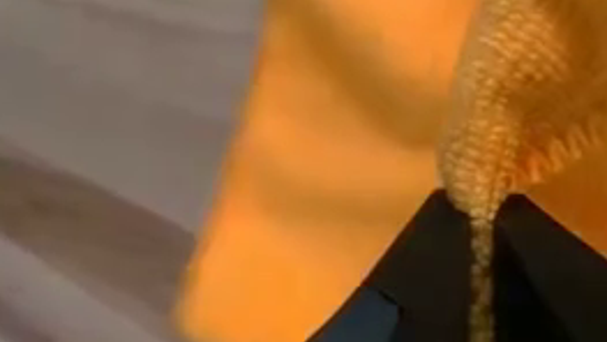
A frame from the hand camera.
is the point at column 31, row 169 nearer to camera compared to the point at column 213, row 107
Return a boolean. False
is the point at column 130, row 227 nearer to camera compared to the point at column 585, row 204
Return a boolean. False
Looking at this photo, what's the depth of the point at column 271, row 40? 24.7 centimetres.
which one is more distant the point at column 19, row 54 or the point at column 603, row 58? The point at column 19, row 54.
